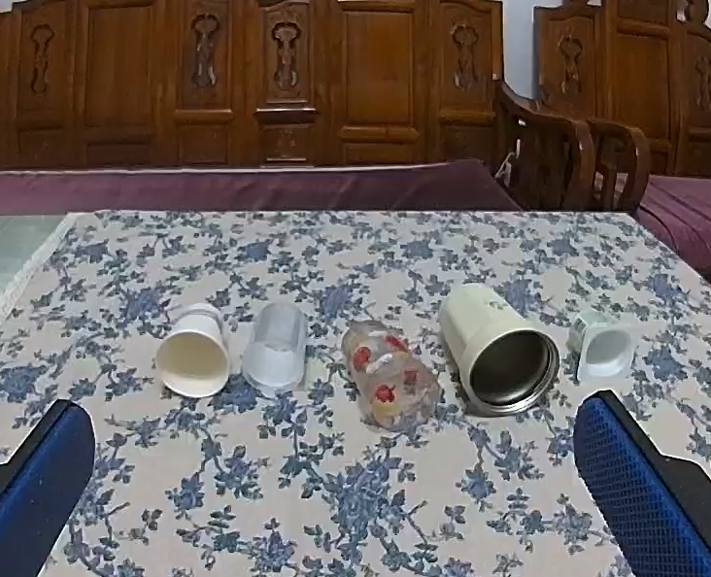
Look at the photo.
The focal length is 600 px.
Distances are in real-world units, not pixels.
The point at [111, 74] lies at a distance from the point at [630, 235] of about 136.0 cm.
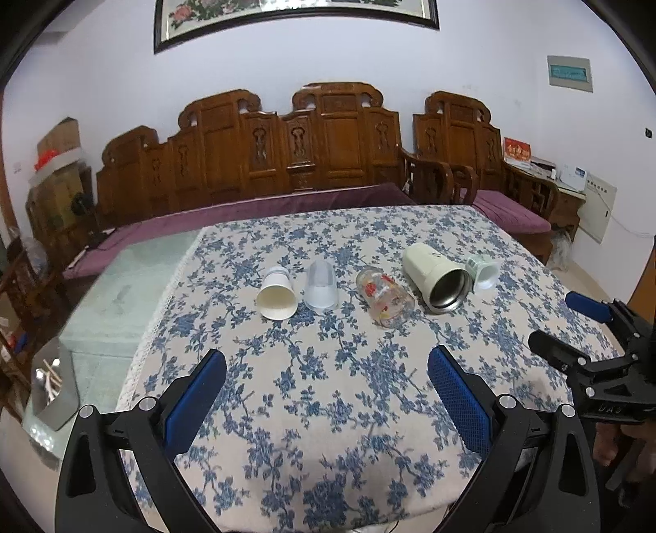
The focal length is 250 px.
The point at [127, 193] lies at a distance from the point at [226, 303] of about 152.9 cm.
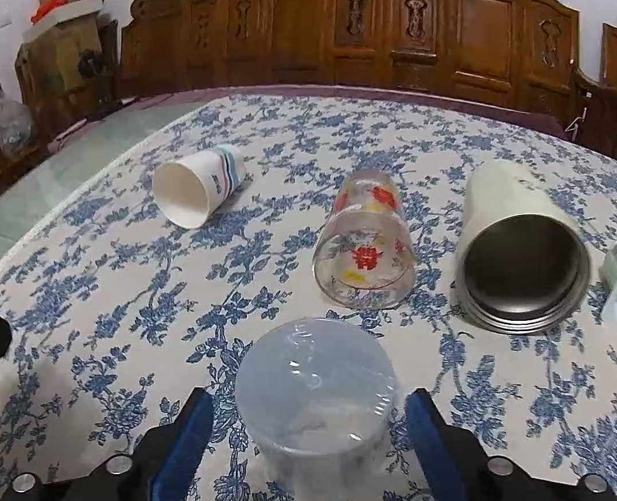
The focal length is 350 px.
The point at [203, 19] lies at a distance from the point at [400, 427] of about 175.0 cm.
